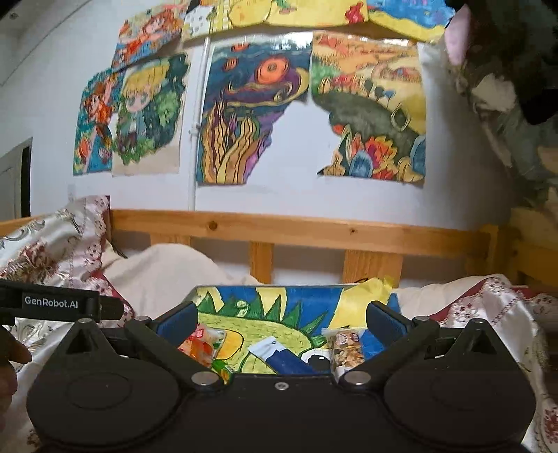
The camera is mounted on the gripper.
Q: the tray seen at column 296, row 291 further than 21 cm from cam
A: yes
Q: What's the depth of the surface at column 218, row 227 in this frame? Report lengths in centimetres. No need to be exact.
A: approximately 53 cm
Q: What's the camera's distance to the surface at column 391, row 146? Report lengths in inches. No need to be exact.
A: approximately 20 in
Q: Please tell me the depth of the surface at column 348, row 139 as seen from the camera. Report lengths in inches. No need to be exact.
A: approximately 20 in
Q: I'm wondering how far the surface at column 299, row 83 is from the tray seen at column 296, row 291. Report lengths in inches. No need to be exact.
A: approximately 17 in
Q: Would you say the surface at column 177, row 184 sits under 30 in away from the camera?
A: yes
